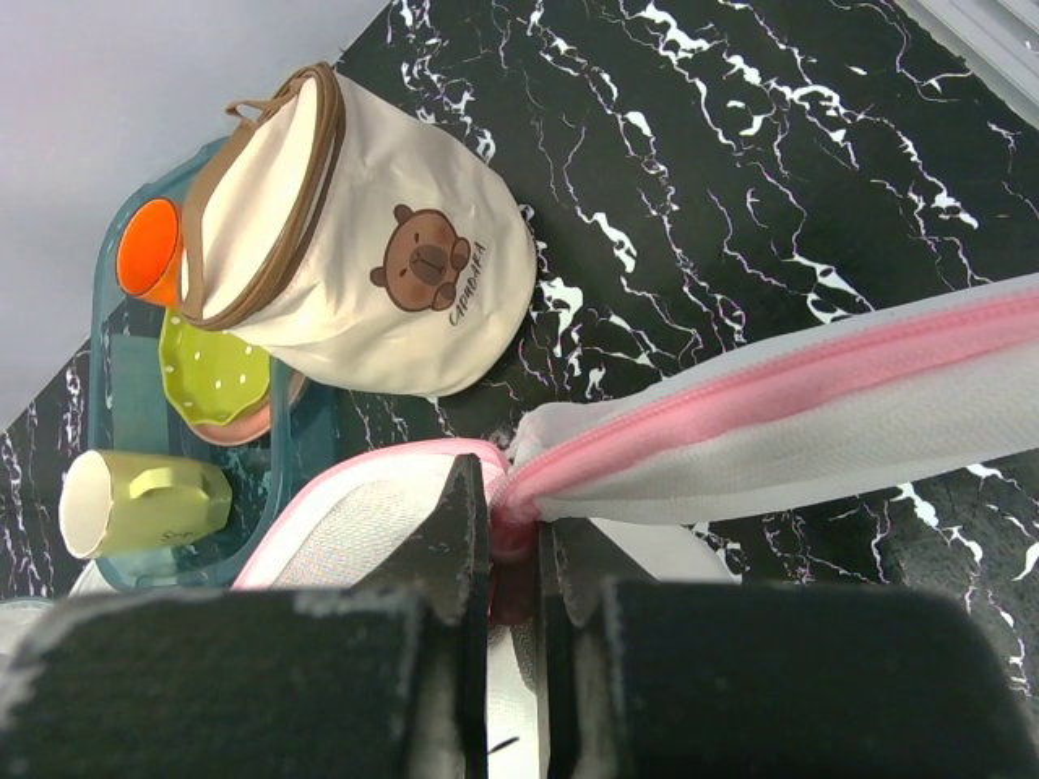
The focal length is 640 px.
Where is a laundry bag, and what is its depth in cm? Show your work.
Location: (359, 247)
Endpoints: (205, 168), (521, 319)
Size in pixels = √((521 − 205)² + (319 − 168)²) = 350 px
Actual size ≈ 21.3 cm
Depth = focal length × actual size ÷ size in pixels = 640 × 21.3 ÷ 350 = 38.9 cm
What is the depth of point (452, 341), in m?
0.422
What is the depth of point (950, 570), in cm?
31.4
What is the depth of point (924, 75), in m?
0.350
